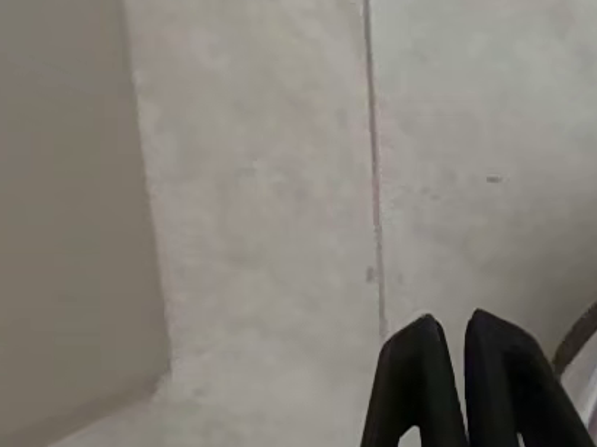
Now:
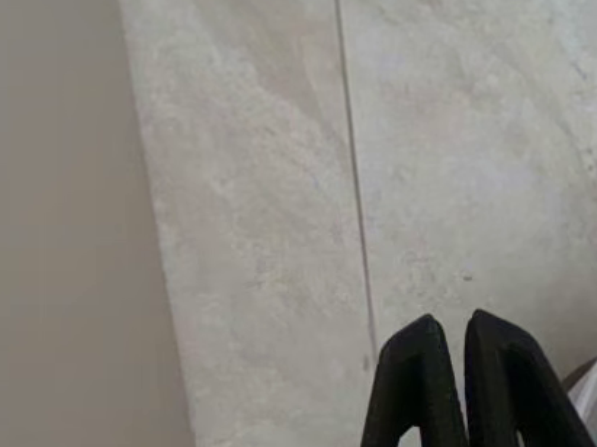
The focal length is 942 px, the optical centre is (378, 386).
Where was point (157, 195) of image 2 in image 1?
[139, 63]
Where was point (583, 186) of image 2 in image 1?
out of view
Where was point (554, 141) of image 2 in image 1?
out of view
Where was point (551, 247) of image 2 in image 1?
[592, 148]
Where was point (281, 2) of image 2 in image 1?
out of view
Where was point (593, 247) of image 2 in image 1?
out of view
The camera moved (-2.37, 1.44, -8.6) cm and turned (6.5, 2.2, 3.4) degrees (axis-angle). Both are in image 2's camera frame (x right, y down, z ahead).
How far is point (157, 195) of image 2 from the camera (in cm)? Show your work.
In image 1: (139, 63)
Lens distortion: small
Without the rotation = (139, 63) rotated by (-6.5, -2.2, -3.4) degrees = (93, 191)
Disparity in x = 93 - 157 = -64 px
Pixels from centre = 93 - 378 = -285 px
Depth = (focal length · move right - pixels from centre · move ahead) / disparity = (942 · (-2.37) - (-285) · (-8.6)) / (-64) = (-2232.54 - 2451) / (-64) = -4683.54 / (-64) = 73.2 cm
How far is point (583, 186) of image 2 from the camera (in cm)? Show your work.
In image 1: out of view, so can't triangulate
Depth by eye ≈ 74.2 cm
